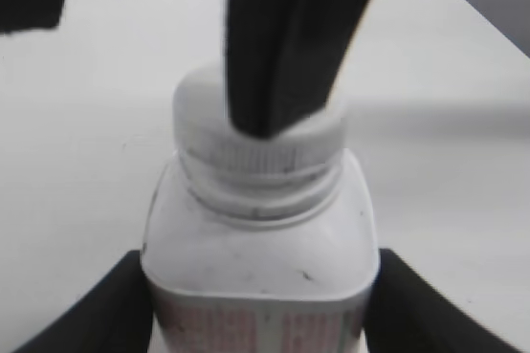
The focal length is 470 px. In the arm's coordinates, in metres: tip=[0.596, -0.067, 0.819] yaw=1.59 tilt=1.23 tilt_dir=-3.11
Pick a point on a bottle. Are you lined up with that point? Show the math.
Bottle: at (260, 253)
Where the gripper would land if lowered straight down: (257, 272)
Error right in the picture: about 0.001 m
Error up in the picture: about -0.012 m, ignoring height (the point only appears above the landing spot because of the viewpoint)
Picture right, in the arm's axes = (cos(yaw), sin(yaw)) = (cos(1.59), sin(1.59)) = (-0.019, 1.000)
Picture up, in the arm's axes = (-sin(yaw), cos(yaw)) = (-1.000, -0.019)
Move = error right * picture right + error up * picture up = 0.001 * (-0.019, 1.000) + (-0.012) * (-1.000, -0.019) = (0.012, 0.001) m
New position = tip + move = (0.596, -0.067) + (0.012, 0.001) = (0.608, -0.066) m
Length of the move = sqrt(0.012^2 + 0.001^2) = 0.012 m
Lined up (within 0.02 m)? 0.012 < 0.02, so yes
